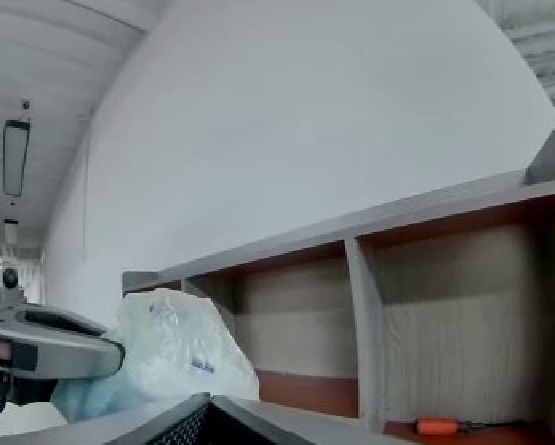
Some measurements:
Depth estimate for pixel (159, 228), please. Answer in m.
0.727 metres
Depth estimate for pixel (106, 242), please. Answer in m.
0.997 metres
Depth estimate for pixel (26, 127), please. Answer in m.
1.116 metres
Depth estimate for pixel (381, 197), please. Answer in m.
0.391 metres
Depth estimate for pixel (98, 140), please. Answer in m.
1.350 metres
